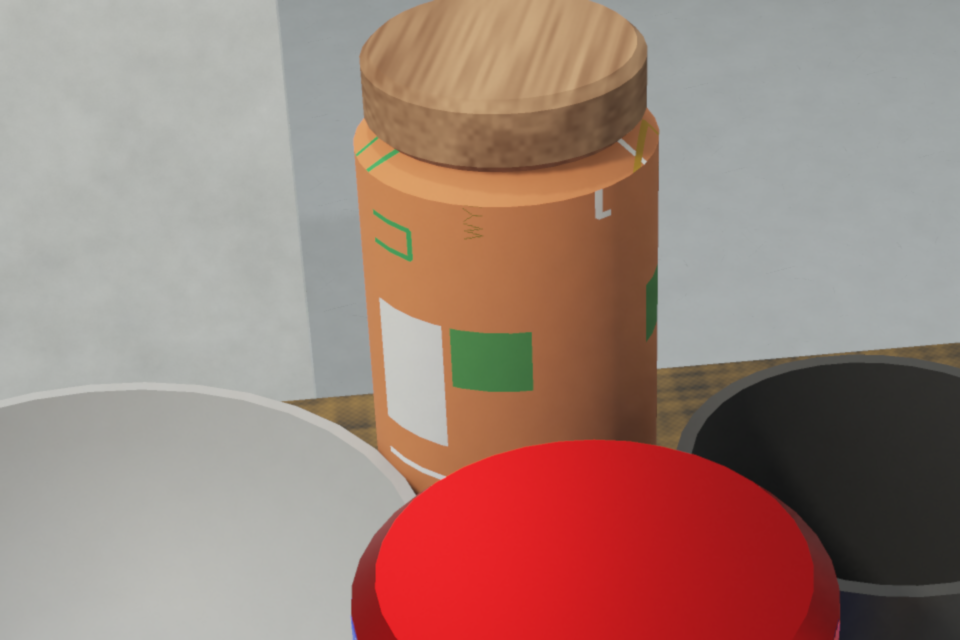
[request] Which one is more distant from the lens: pixel (589, 538) or pixel (237, 572)?
[reply] pixel (237, 572)
[request] Which one is more distant from the lens: pixel (810, 219) or the jar at (507, 230)?
[reply] pixel (810, 219)
[request] Which one is more distant from the lens: pixel (953, 356) or pixel (691, 312)?
[reply] pixel (691, 312)
[request] Which one is more distant from the lens: pixel (167, 296) or pixel (650, 372)?
[reply] pixel (167, 296)
[request] Please compute the straight-line distance between pixel (589, 538) and pixel (691, 312). Measure in cm. Round it. Leave out the unit.
[reply] 204
